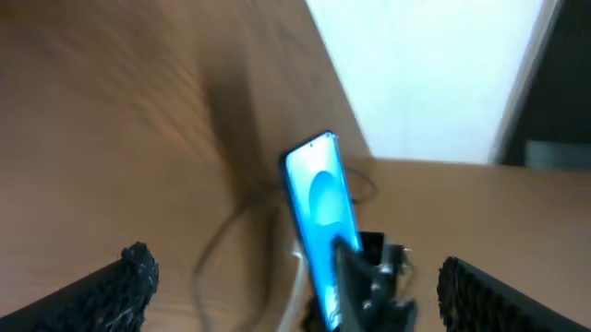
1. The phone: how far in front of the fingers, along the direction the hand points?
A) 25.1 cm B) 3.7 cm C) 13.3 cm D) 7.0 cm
C) 13.3 cm
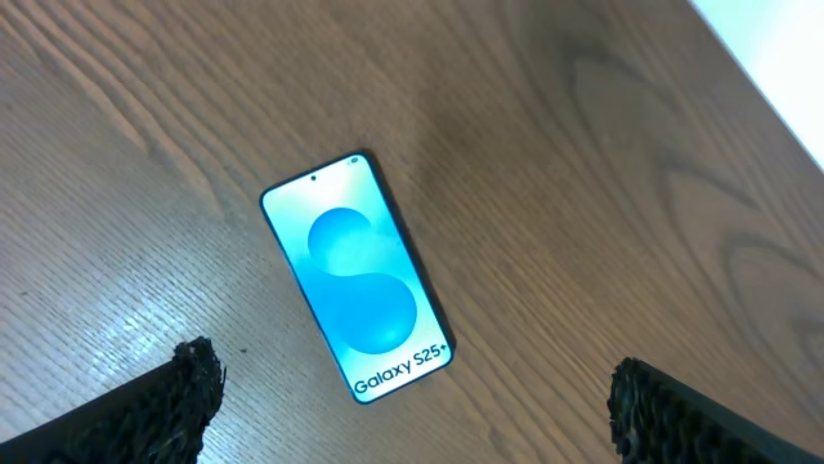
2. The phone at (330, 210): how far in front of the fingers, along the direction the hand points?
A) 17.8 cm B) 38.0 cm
A) 17.8 cm
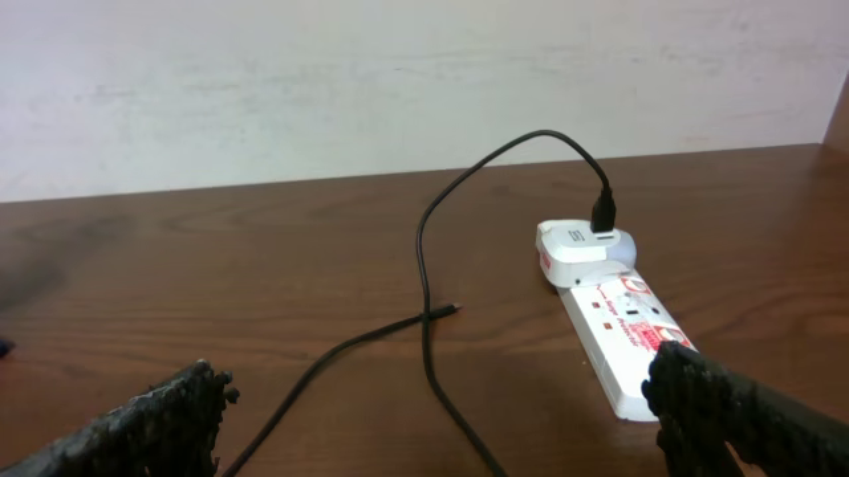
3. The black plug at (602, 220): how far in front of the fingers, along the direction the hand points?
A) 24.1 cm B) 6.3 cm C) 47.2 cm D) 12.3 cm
A) 24.1 cm
